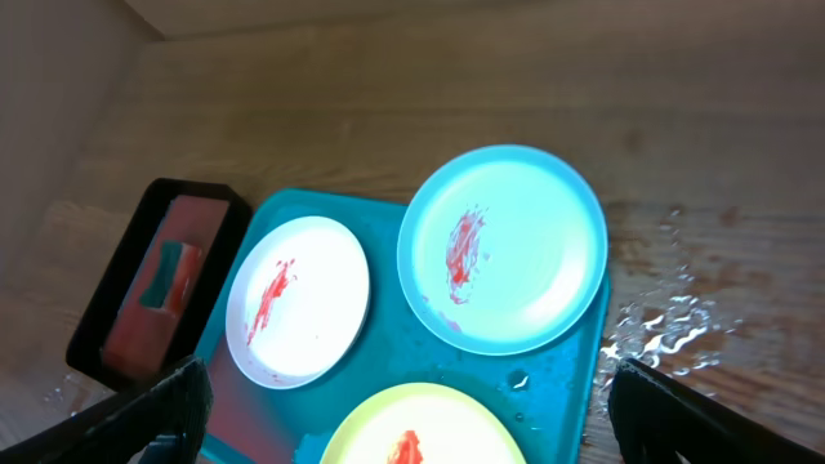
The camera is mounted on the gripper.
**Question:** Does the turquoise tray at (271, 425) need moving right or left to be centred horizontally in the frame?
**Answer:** right

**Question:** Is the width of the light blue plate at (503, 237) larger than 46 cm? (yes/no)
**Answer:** no

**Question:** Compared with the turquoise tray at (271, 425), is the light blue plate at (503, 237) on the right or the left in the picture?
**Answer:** right

